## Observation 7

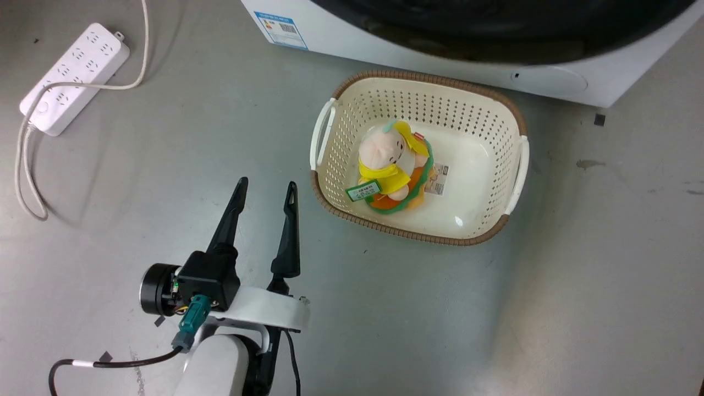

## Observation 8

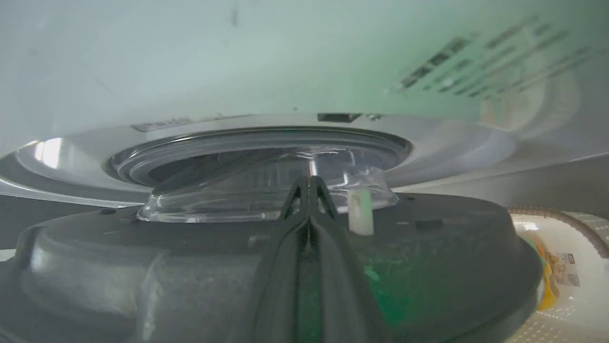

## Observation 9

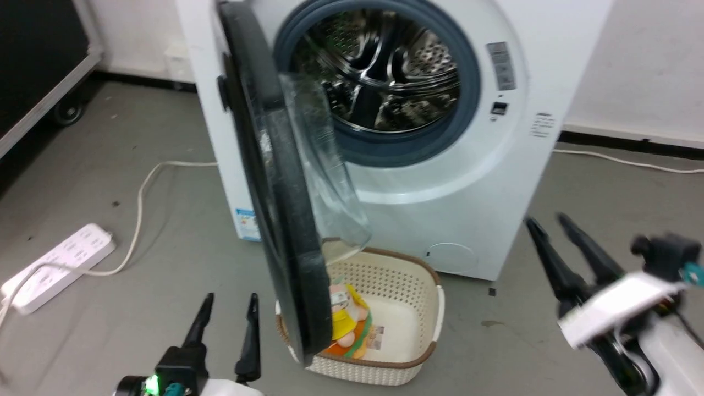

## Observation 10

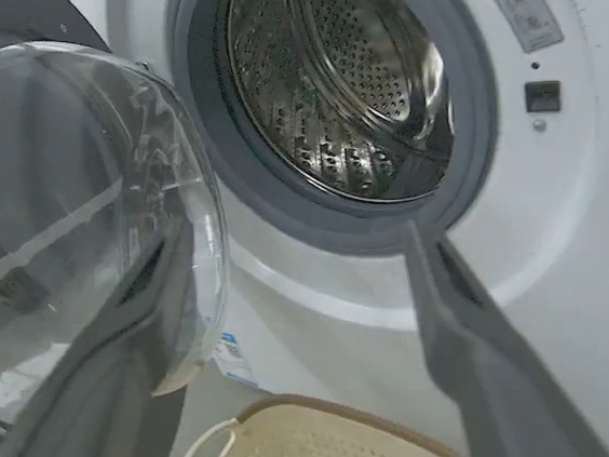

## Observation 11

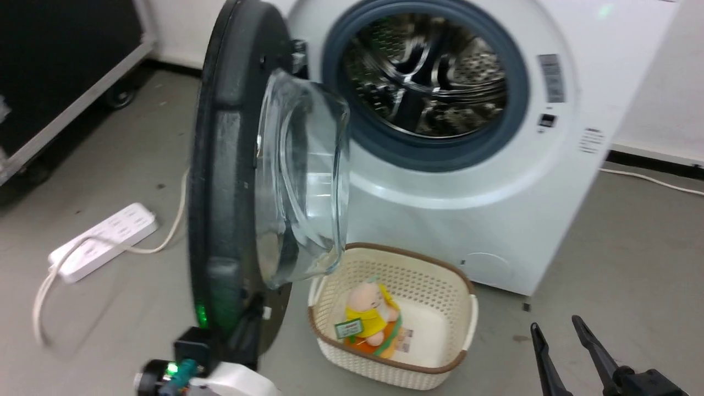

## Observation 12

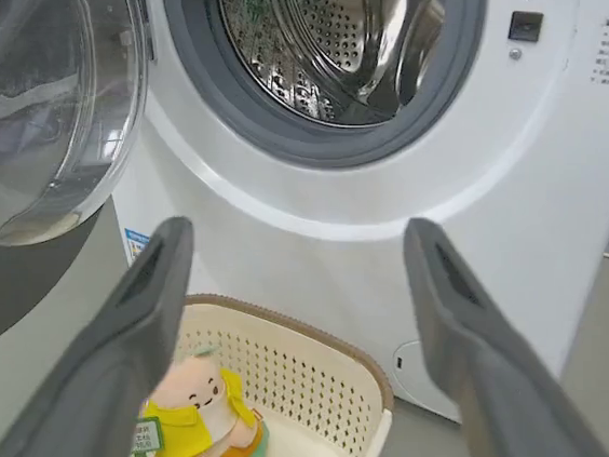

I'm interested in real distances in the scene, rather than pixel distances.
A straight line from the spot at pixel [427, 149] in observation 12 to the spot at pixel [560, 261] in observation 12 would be 15.3 centimetres long.
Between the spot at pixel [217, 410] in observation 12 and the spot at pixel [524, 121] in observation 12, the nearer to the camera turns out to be the spot at pixel [524, 121] in observation 12.
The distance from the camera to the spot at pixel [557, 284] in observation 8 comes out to 36.8 centimetres.
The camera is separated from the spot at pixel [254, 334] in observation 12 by 63.8 centimetres.
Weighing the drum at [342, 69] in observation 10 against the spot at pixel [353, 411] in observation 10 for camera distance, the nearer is the spot at pixel [353, 411] in observation 10.
